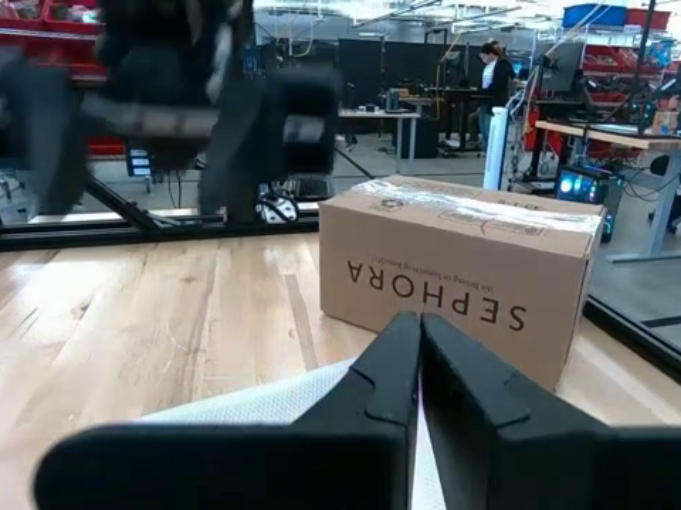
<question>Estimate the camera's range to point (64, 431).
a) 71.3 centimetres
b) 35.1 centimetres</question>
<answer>b</answer>
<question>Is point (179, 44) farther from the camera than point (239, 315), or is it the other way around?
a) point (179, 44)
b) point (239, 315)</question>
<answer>b</answer>
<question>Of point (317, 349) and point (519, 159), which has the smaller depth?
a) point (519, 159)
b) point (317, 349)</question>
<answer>b</answer>
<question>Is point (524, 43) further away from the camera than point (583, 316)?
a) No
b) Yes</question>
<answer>b</answer>
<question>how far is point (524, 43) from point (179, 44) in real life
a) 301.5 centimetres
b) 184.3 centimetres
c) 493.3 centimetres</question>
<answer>c</answer>
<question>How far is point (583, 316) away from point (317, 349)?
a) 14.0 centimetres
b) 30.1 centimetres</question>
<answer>b</answer>
